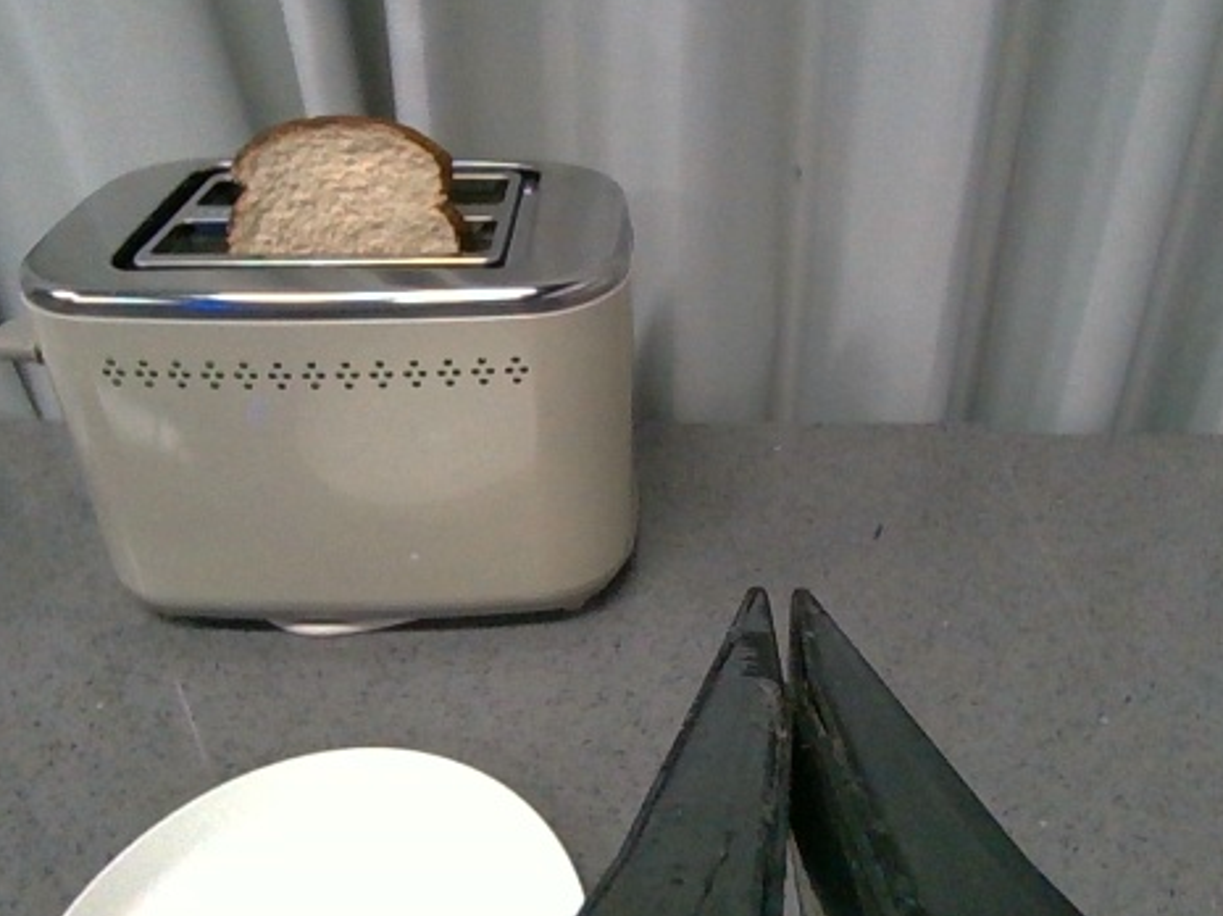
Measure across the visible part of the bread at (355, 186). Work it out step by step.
Actual size ≈ 9.0 cm
Edge pixels: (240, 186), (448, 186)
Size in the image = 448 − 240 = 208 px
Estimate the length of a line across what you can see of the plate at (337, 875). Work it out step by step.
Actual size ≈ 16.6 cm
Edge pixels: (103, 873), (574, 873)
Size in the image = 574 − 103 = 471 px
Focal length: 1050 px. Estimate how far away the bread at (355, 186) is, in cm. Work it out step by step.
Depth = focal length × actual size ÷ size in the image = 1050 × 9.0 ÷ 208 = 45.4 cm
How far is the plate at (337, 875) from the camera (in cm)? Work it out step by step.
Depth = focal length × actual size ÷ size in the image = 1050 × 16.6 ÷ 471 = 37.0 cm
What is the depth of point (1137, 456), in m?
0.651
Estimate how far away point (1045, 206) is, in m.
0.641
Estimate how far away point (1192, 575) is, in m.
0.547
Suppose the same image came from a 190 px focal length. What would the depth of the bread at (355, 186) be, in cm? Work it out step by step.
Depth = focal length × actual size ÷ size in the image = 190 × 9.0 ÷ 208 = 8.2 cm
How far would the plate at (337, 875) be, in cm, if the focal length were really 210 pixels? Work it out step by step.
Depth = focal length × actual size ÷ size in the image = 210 × 16.6 ÷ 471 = 7.4 cm
